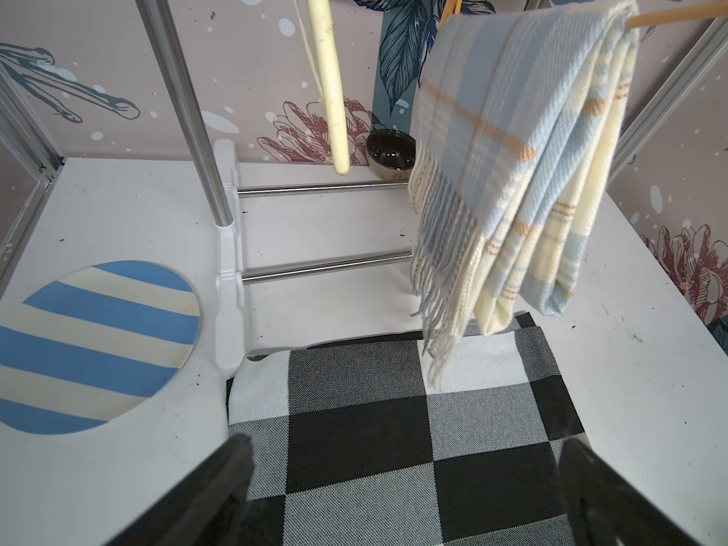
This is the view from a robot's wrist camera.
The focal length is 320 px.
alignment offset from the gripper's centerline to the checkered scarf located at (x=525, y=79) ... right 7.6 cm, then up 9.9 cm
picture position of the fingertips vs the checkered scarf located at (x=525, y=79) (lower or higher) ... lower
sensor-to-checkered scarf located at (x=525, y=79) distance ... 20.5 cm
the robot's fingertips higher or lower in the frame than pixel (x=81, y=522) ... higher
